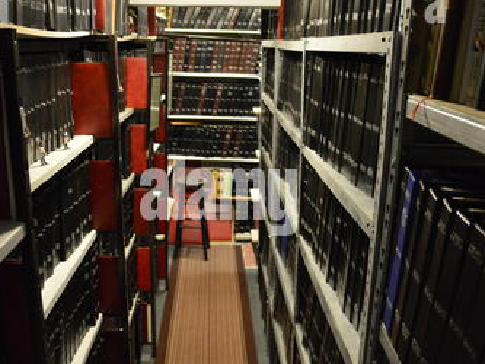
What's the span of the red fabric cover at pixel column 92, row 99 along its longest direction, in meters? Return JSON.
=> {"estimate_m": 0.312}
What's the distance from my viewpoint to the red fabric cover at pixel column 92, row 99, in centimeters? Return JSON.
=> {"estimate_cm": 290.3}
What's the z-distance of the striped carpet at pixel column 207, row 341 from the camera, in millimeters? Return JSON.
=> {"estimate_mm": 4495}
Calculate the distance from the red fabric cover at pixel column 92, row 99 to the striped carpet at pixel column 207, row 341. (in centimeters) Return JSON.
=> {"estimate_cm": 210.7}
